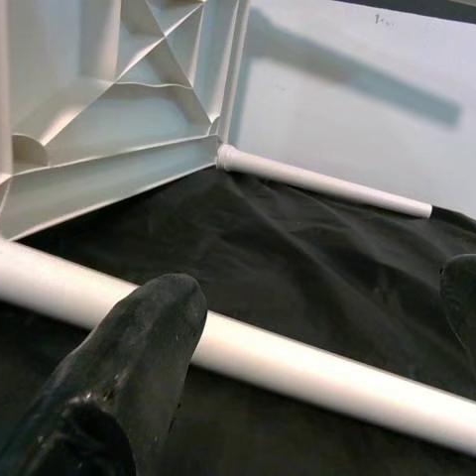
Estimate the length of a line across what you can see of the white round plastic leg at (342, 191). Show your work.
Real size: about 37.1 cm
Opposite edges: (218, 154), (427, 216)
Size in the image = sqrt((427 - 218)^2 + (216 - 154)^2) = 218 px
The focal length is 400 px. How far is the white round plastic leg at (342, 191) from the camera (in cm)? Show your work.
Distance from the camera = focal length * real size / size in the image = 400 * 37.1 / 218 = 68.1 cm
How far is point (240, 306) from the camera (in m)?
0.303
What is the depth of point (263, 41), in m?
0.714
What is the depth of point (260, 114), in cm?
75.1
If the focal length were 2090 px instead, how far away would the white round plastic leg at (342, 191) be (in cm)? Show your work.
Distance from the camera = focal length * real size / size in the image = 2090 * 37.1 / 218 = 355.7 cm
